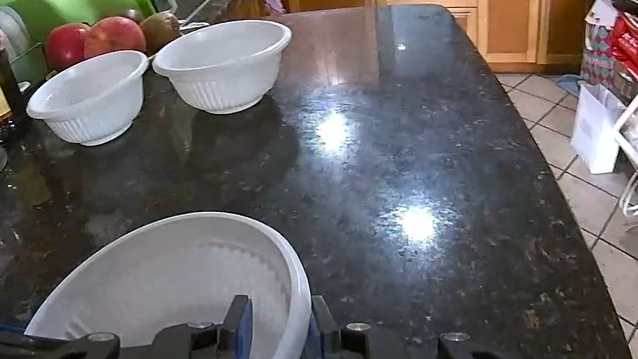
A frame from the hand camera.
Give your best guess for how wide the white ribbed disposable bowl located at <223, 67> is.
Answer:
10.0 cm.
